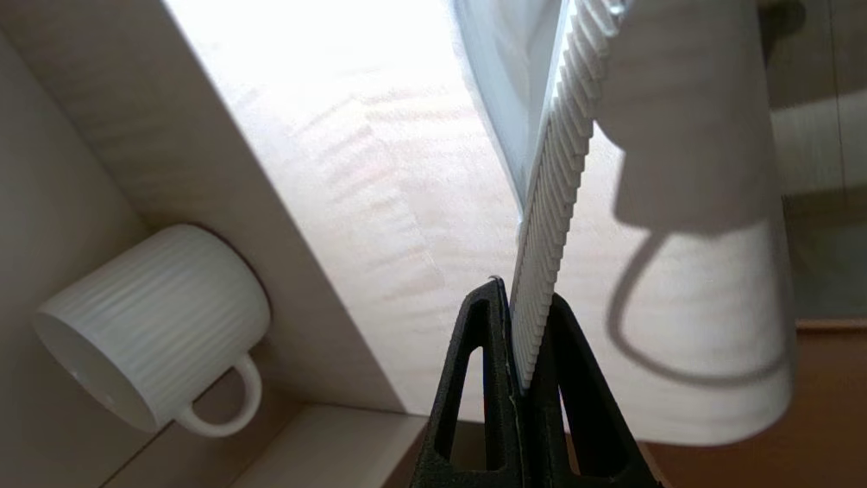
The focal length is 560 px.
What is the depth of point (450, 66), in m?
0.200
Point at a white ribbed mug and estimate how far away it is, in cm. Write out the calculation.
Pixel: (158, 322)
Endpoints: (116, 257), (225, 434)
Span in pixels = sqrt((225 - 116)^2 + (434 - 257)^2) = 208 px
True span: about 12.2 cm
Depth = focal length * true span / span in pixels = 560 * 12.2 / 208 = 32.8 cm
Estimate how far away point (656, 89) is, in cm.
17.7
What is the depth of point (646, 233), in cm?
20.3
